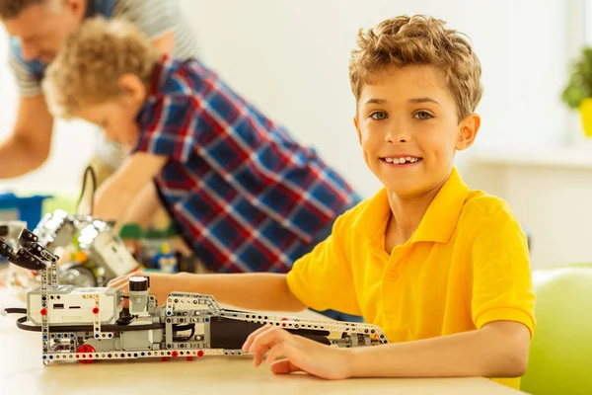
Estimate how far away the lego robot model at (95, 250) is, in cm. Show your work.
Edges: (61, 209), (103, 285)
Real span ≈ 11.8 cm
Span in pixels = √((103 − 61)² + (285 − 209)²) = 87 px
Focal length ≈ 1390 px
Distance = focal length × real span ÷ span in pixels = 1390 × 11.8 ÷ 87 = 188.5 cm
